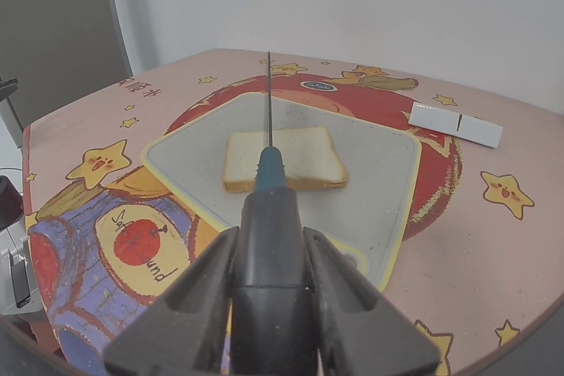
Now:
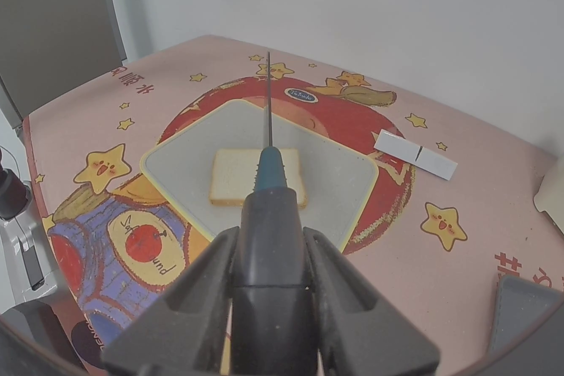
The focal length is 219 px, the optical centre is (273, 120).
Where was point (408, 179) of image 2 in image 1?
[454, 151]
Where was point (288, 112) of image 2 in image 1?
[308, 100]
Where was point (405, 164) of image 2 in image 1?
[447, 137]
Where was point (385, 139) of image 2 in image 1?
[420, 113]
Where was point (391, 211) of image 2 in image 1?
[447, 183]
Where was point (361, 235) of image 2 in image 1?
[421, 213]
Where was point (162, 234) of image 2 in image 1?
[162, 230]
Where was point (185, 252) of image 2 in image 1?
[190, 249]
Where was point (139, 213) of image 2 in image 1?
[136, 207]
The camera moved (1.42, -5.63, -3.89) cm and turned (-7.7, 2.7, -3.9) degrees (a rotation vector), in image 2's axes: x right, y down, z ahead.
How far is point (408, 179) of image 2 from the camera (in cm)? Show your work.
Same point in image 1: (454, 151)
Lens distortion: too large to triangulate
Depth ~ 24.9 cm
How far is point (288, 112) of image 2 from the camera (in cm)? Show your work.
Same point in image 1: (308, 100)
Lens distortion: small
Without the rotation = (308, 100) rotated by (7.7, -2.7, 3.9) degrees = (300, 72)
Disparity in y = 72 - 112 = -40 px
Pixels from centre = 72 - 120 = -48 px
Depth = (focal length * move down - pixels from centre * move ahead) / disparity = (219 * (-5.63) - (-48) * (-3.89)) / (-40) = (-1232.97 - 186.72) / (-40) = -1419.69 / (-40) = 35.5 cm
